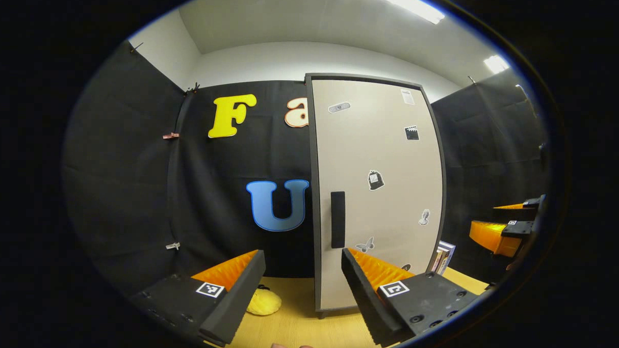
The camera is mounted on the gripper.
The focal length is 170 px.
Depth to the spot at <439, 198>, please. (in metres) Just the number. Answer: 0.333
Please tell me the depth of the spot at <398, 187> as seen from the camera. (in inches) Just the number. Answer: 13.5
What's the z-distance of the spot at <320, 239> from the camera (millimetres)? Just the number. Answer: 349
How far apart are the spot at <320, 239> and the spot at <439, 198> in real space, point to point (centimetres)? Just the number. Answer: 34.2
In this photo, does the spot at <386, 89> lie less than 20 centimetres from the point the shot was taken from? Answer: no
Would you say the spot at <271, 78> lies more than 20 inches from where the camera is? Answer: yes
